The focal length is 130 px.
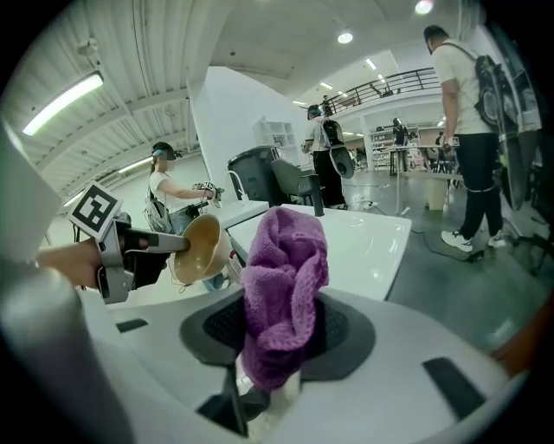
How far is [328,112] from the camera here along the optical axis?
398.4 cm

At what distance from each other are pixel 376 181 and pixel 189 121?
4248mm

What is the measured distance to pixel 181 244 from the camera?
0.188m

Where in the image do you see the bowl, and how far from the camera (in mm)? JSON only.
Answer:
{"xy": [202, 250], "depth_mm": 210}

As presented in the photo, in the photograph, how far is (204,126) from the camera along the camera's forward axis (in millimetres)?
1364

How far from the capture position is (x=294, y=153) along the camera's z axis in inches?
114.79

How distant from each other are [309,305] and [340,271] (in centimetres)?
22.4

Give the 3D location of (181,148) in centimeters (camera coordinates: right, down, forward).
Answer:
(-280.3, -207.0, 303.2)

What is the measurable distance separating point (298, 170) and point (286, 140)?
2.120 meters

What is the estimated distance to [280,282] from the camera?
87 millimetres

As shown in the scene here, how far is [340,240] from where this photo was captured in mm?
357

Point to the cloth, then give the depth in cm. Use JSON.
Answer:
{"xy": [284, 290], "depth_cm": 8.8}

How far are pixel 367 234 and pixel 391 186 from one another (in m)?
2.558

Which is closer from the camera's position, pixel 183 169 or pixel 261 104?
pixel 261 104

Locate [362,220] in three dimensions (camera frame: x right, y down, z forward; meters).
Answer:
(0.295, 0.004, 0.405)

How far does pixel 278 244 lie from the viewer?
103 millimetres

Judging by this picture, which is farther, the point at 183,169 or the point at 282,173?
the point at 183,169

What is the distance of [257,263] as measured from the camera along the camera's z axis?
0.097 meters

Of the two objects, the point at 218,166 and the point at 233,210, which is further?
the point at 218,166
